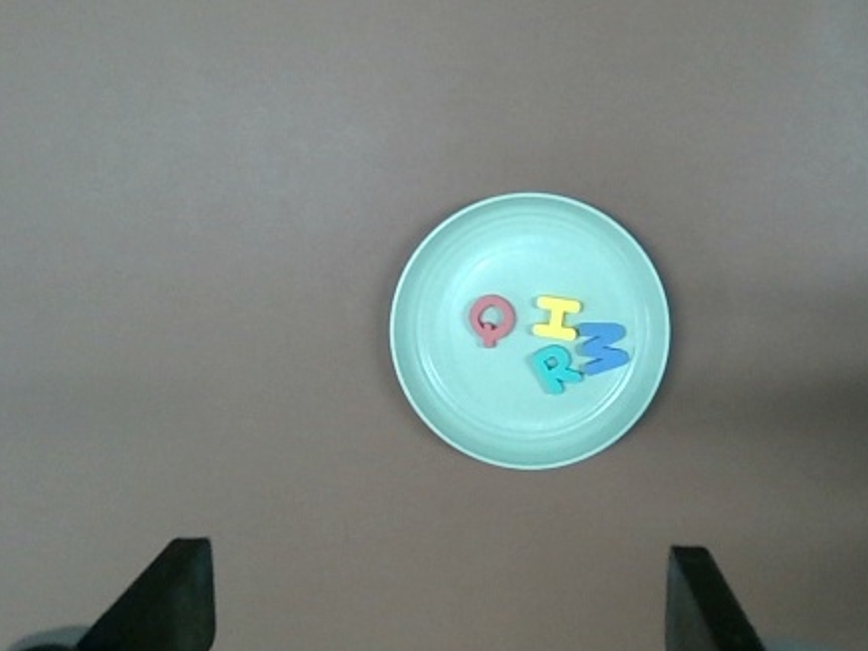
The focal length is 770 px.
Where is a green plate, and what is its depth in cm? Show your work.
Location: (520, 399)
Opposite edges: (391, 331), (667, 331)
Span in pixels = 667 − 391 = 276 px
Physical span ≈ 19.8 cm
Distance = focal length × physical span / span in pixels = 770 × 19.8 / 276 = 55.2 cm
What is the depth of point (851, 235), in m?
0.561
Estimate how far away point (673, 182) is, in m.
0.563
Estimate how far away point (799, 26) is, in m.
0.548
